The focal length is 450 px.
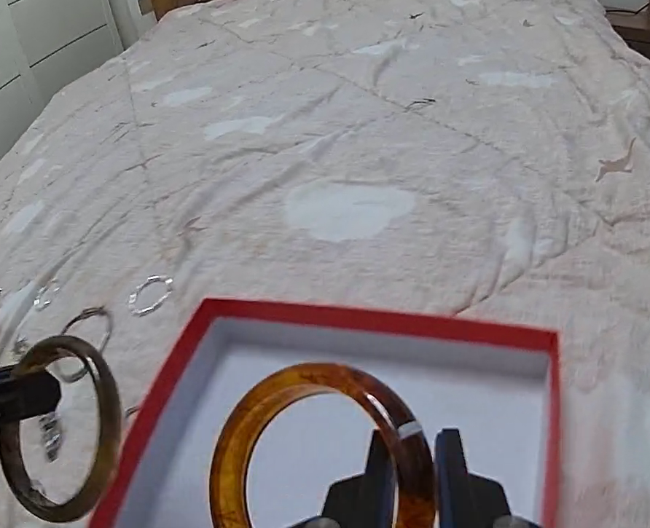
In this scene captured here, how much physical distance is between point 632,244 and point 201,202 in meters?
0.372

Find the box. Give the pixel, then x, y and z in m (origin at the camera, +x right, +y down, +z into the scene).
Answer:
(130, 454), at (-0.111, 0.097, 0.212)

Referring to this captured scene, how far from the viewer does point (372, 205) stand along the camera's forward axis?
352 mm

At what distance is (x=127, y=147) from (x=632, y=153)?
2.155ft

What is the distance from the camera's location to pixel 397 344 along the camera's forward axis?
0.231 meters

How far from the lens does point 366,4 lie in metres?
0.959

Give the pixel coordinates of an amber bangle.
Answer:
(248, 440)

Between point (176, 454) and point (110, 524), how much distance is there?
0.063 meters

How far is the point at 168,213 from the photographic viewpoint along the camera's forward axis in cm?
43.1

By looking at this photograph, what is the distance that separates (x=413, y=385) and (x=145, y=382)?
18.0 centimetres

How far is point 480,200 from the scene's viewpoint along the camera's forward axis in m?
0.322

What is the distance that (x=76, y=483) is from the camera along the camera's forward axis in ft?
0.777

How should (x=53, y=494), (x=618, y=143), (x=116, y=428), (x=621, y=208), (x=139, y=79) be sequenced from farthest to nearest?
(x=139, y=79) → (x=618, y=143) → (x=621, y=208) → (x=53, y=494) → (x=116, y=428)

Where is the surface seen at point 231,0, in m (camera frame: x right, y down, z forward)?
(-0.362, -0.906, 1.329)

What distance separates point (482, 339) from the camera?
20.8 cm

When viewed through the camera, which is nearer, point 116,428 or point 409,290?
point 116,428

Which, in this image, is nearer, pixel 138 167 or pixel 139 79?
pixel 138 167

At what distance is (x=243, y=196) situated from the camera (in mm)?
411

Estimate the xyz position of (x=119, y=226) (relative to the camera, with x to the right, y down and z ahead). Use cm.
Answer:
(-22.2, -4.6, 44.4)
